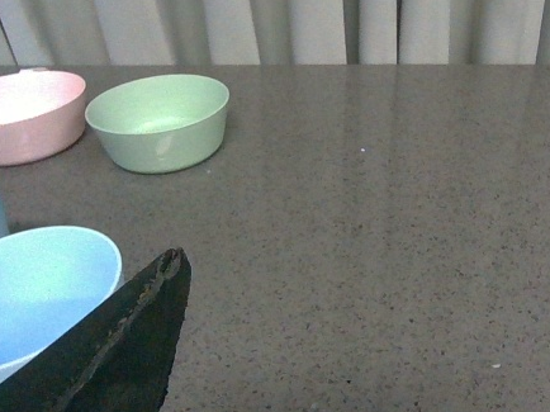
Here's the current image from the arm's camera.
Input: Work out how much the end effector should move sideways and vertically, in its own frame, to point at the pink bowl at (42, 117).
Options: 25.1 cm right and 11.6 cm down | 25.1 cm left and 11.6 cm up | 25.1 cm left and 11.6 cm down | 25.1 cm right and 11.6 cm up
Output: 25.1 cm left and 11.6 cm down
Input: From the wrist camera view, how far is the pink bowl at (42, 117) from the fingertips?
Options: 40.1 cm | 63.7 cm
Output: 40.1 cm
